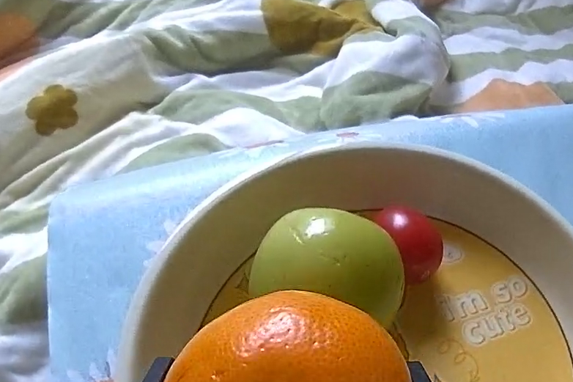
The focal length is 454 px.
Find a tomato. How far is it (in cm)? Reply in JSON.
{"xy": [411, 242], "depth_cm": 17.1}
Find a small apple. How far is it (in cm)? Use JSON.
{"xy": [330, 267], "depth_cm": 13.6}
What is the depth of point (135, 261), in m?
0.20
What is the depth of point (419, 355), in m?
0.17
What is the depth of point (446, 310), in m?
0.18
